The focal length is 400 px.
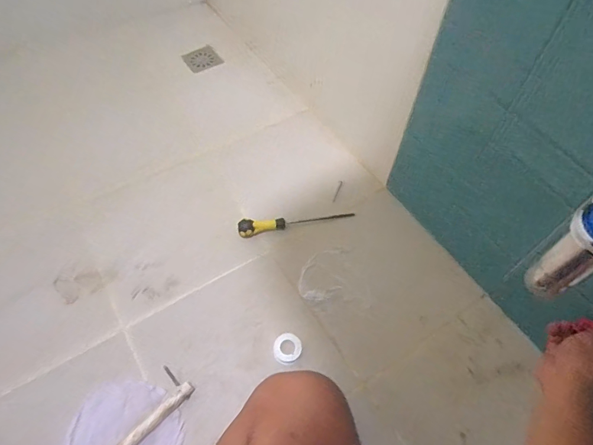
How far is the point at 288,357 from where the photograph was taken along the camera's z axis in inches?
26.96

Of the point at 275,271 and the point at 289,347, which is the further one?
the point at 275,271

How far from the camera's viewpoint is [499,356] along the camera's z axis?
0.707 m

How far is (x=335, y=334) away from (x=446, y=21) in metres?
0.527

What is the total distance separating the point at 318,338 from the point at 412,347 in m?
0.168

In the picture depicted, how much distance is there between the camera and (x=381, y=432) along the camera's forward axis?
0.641 meters

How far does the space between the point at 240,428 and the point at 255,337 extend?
0.649 ft

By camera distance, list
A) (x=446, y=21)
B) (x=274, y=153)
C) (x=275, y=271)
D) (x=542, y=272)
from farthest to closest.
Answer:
(x=274, y=153), (x=275, y=271), (x=446, y=21), (x=542, y=272)

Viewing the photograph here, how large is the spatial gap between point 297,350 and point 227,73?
927 mm

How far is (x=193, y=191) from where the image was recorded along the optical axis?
100.9cm

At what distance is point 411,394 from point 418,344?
88 mm

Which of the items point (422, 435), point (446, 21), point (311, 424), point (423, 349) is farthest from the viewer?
point (423, 349)

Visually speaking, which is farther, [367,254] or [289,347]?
[367,254]

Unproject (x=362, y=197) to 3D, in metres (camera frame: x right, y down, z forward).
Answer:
(0.148, -0.055, 0.911)

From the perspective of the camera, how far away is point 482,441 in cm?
63.3

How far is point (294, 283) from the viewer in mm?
778

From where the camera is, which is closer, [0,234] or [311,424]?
[311,424]

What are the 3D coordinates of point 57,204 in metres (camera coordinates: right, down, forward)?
(-0.496, -0.037, 0.833)

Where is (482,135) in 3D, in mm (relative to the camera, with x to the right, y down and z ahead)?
(292, -136, 635)

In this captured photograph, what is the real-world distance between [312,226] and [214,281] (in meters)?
0.234

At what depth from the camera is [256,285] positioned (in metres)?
0.782

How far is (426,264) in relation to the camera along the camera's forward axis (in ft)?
2.704

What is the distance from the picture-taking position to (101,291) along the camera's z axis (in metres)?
0.790
